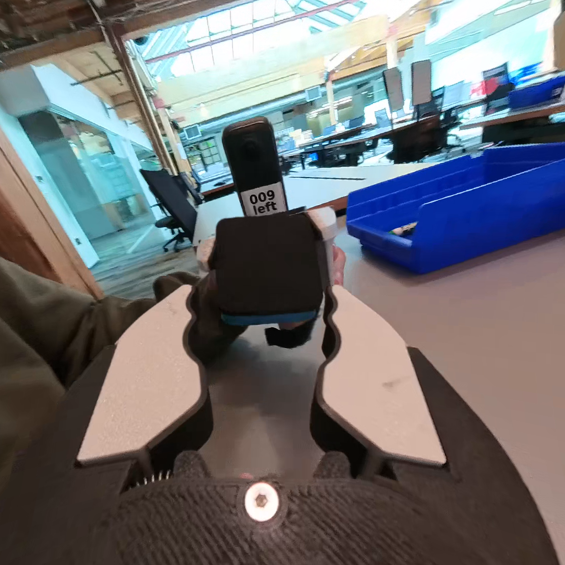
Input: At what distance from the camera does the spot at pixel x=230, y=306 appear, in centimeters?
Output: Estimated at 12 centimetres.
Input: How much further from the camera does the spot at pixel x=13, y=131 appear to be than the spot at pixel x=414, y=134, in centimeters?
Output: The gap is 66 centimetres.
Input: Of the spot at pixel x=173, y=334 and the spot at pixel x=467, y=96, which lies nearer to the camera?
Output: The spot at pixel x=173, y=334 is closest.
Input: Is the spot at pixel x=21, y=17 in excess of 600 centimetres from the lens? (Y/N)
Output: N
Input: What's the range from the camera to the spot at pixel x=37, y=19, in centimeters?
Output: The spot at pixel x=37, y=19 sits about 372 centimetres away.
